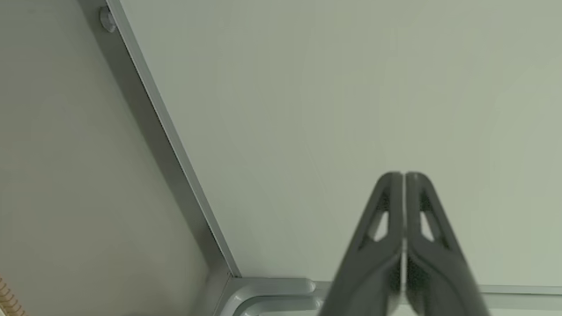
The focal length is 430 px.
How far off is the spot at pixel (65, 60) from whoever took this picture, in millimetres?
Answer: 664 mm
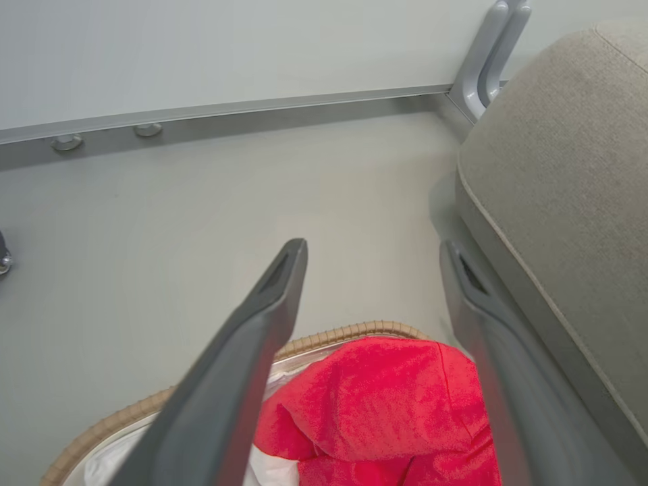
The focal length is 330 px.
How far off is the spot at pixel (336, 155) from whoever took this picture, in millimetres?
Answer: 568 mm
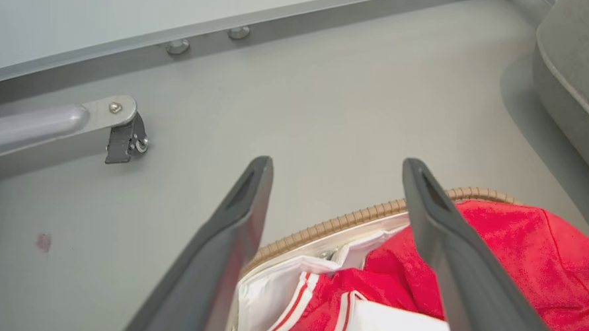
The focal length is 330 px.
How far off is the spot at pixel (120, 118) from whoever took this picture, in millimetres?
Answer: 416 mm
